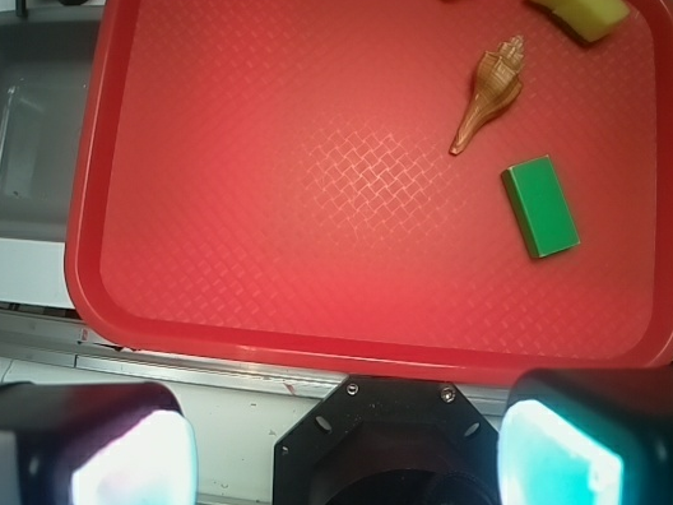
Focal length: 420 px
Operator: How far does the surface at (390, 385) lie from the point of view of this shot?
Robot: ~26.0 centimeters.
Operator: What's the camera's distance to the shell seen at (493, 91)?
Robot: ~26.5 centimeters.
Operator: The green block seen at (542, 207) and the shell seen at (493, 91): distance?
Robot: ~8.0 centimeters.
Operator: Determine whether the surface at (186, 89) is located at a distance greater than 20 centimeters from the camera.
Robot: Yes.
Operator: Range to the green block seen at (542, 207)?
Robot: ~26.7 centimeters.
